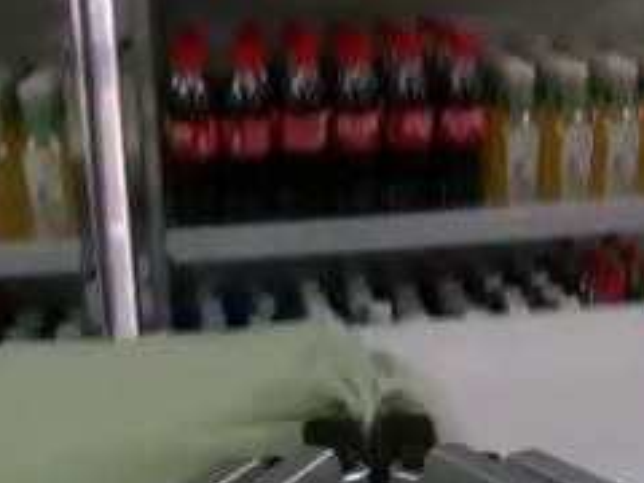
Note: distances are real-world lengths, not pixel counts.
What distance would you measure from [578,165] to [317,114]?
1.208 ft

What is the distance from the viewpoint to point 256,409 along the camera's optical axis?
0.539 metres

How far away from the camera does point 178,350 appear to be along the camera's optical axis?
621 millimetres

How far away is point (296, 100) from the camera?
3.793 ft

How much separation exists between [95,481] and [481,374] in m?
0.253

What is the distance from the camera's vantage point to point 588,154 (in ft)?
3.991

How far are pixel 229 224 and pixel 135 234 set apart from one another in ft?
0.513

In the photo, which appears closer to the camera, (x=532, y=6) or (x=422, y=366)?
(x=422, y=366)

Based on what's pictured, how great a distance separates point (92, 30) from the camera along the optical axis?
972mm

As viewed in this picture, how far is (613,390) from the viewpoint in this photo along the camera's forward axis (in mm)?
547

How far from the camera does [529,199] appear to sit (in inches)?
48.24

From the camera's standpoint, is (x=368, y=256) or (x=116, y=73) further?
(x=368, y=256)

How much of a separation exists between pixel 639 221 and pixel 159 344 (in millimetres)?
810

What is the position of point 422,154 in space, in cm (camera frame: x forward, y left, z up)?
(119.2, -13.6, 11.7)

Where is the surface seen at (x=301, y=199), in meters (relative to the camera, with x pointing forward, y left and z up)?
(1.193, 0.026, 0.056)

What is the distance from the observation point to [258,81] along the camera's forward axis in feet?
3.782

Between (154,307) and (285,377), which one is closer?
(285,377)

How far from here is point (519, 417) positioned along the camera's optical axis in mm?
520

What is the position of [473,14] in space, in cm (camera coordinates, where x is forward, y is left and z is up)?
(147.4, -25.4, 37.8)

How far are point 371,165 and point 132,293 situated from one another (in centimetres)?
35.9

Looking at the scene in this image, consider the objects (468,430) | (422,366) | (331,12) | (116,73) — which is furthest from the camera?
(331,12)

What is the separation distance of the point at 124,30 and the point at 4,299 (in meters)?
0.513

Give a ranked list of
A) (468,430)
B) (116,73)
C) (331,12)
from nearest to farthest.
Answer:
1. (468,430)
2. (116,73)
3. (331,12)
